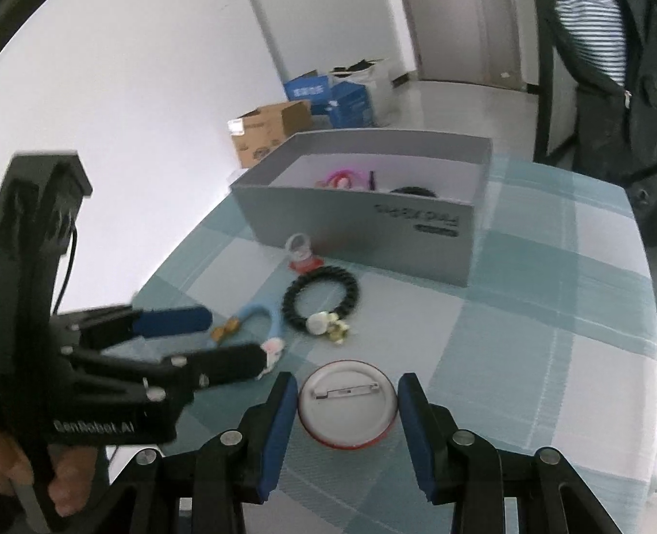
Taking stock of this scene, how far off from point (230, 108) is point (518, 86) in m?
1.971

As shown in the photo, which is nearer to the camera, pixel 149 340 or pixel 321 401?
pixel 321 401

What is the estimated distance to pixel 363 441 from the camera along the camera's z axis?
10.0 cm

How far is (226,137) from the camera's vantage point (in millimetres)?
1046

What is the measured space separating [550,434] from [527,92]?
242.9 cm

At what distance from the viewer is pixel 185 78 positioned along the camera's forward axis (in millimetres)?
828

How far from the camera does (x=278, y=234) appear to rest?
0.238 meters

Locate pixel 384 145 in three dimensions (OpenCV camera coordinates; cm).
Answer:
(4.6, -10.4, 23.5)

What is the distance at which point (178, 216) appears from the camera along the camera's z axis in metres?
0.994

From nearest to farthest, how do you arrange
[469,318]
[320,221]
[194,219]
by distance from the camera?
[469,318], [320,221], [194,219]

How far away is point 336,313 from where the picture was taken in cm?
17.8

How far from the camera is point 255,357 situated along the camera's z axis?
0.139 meters

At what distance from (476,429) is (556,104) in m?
1.052

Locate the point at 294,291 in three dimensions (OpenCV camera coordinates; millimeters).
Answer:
(-23, 16, 203)

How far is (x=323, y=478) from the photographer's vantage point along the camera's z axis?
0.118m

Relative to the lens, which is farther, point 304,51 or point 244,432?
point 304,51

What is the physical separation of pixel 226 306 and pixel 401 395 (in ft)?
0.529

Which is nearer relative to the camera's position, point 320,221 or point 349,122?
point 320,221

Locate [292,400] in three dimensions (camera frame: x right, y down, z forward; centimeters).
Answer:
(-1.4, 5.0, 10.3)

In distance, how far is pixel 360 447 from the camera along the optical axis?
0.100 metres

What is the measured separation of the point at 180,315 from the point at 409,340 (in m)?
0.151

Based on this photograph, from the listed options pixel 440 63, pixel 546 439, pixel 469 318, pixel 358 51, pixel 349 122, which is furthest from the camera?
pixel 440 63

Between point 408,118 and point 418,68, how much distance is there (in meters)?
1.018
